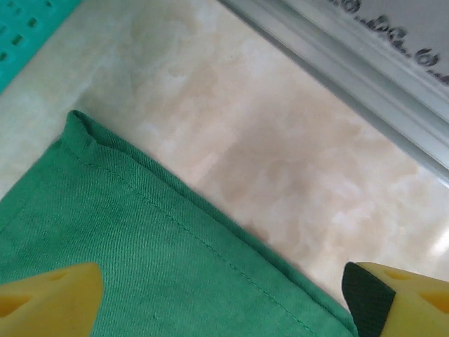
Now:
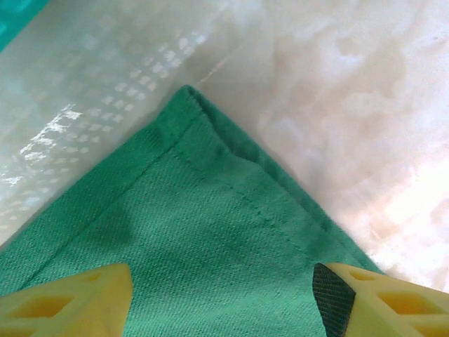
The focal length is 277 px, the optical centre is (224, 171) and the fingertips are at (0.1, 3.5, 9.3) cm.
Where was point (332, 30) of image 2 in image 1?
[165, 64]
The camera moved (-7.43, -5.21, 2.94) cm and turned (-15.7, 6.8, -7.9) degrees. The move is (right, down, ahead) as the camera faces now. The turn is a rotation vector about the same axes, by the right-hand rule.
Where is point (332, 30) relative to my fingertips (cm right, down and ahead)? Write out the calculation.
Match in image 1: (165, 64)
Lens distortion: small
Without the rotation = (165, 64) rotated by (15.7, -6.8, 7.9) degrees = (141, -54)
Parallax in x = 141 − 332 = -191 px
Pixels from centre = 141 − 224 = -83 px
Depth = (focal length × move right − pixels from centre × move ahead) / parallax = (277 × (-7.43) − (-83) × 2.94) / (-191) = (-2058.11 − (-244.02)) / (-191) = -1814.09 / (-191) = 9.5 cm
Right of the camera = (x − centre x) × depth / focal length = (332 − 224) × 9.5 / 277 = 3.7 cm
Down from the camera = (y − centre y) × depth / focal length = (30 − 171) × 9.5 / 277 = -4.8 cm
Offset = (right, down, depth) − fingertips = (3.7, -4.8, 9.5) − (0.1, 3.5, 9.3) = (3.6, -8.3, 0.2) cm
Between the fingers? no
